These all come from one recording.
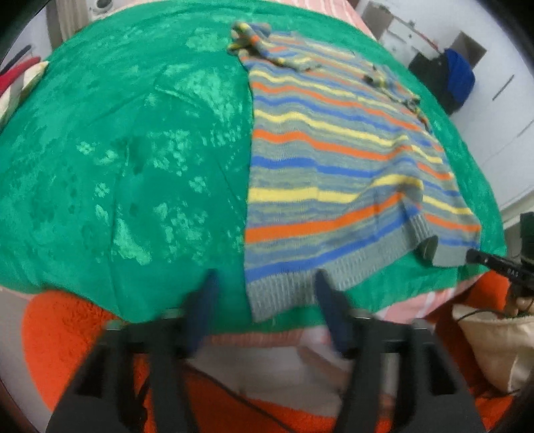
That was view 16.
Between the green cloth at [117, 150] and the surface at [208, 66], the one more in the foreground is the green cloth at [117, 150].
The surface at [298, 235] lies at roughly 15cm from the camera.
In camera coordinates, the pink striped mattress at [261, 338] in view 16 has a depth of 13cm.
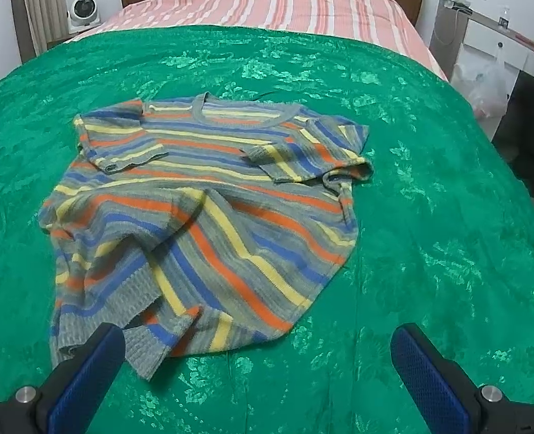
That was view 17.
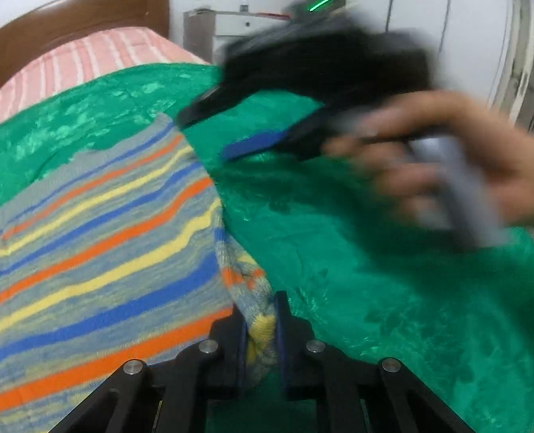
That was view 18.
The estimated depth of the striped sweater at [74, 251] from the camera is 14cm.
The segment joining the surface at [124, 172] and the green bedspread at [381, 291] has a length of 24cm.
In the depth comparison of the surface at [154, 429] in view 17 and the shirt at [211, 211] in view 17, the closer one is the surface at [154, 429] in view 17.
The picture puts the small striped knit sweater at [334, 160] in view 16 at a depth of 18cm.
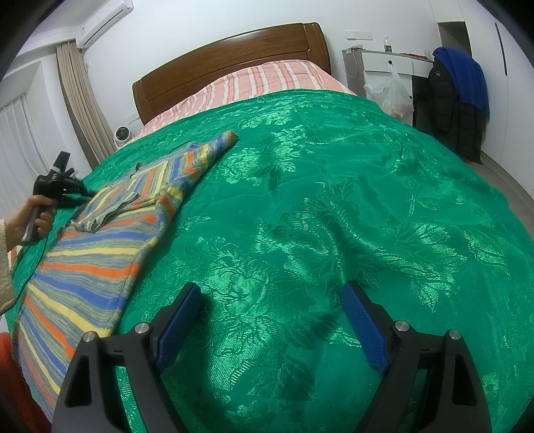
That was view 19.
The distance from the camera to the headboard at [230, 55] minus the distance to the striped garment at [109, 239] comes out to 113cm.
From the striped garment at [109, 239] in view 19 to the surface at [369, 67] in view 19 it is 160cm.
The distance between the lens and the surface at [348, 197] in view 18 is 21cm.
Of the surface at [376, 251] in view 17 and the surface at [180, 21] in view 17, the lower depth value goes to the surface at [376, 251] in view 17.
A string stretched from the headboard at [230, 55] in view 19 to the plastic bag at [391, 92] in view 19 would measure 128cm.
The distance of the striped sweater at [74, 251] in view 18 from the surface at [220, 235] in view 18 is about 11cm.
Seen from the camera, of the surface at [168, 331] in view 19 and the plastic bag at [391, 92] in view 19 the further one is the plastic bag at [391, 92] in view 19.
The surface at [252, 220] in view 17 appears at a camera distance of 30cm.
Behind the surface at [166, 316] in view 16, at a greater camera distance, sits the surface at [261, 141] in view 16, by 10cm.
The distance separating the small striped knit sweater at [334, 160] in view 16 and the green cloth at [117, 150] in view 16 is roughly 20cm.
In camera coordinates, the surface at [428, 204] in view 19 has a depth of 12cm.
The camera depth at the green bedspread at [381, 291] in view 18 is 15cm.
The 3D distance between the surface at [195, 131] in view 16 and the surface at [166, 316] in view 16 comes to 15cm.
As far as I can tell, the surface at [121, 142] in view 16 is 15cm from the camera.
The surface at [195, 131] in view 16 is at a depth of 16cm.
